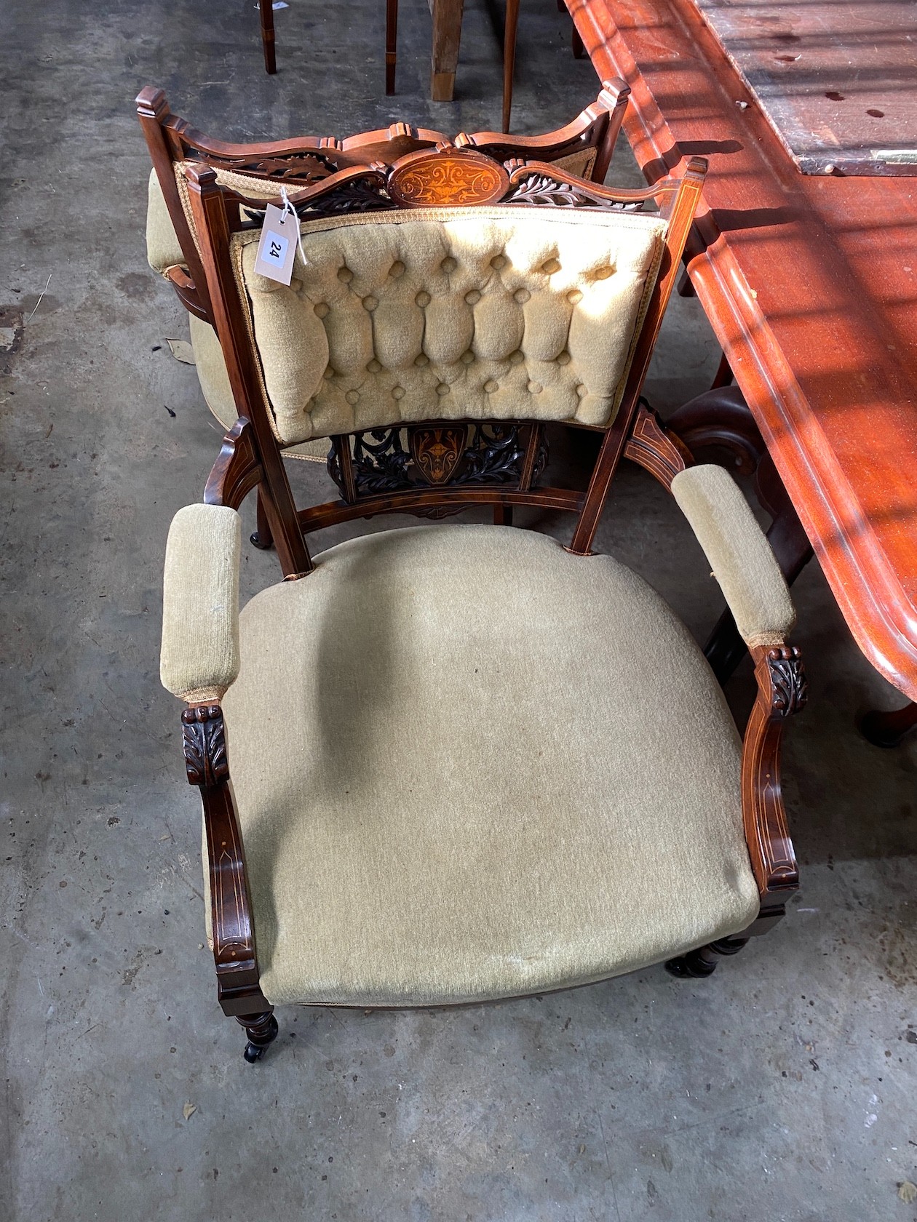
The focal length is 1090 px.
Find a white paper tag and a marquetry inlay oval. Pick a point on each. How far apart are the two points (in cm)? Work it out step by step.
White paper tag: at (278, 246), depth ≈ 102.3 cm
Marquetry inlay oval: at (447, 180), depth ≈ 107.0 cm
Difference in the image plane ≈ 17.7 cm
Depth difference = 107.0 - 102.3 = 4.7 cm
Straight-line distance = √(difference in the image plane² + depth difference²) = √(17.7² + 4.7²) = 18.3 cm
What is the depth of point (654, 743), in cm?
115.7
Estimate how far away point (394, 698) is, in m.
1.171
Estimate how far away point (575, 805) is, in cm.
111.6
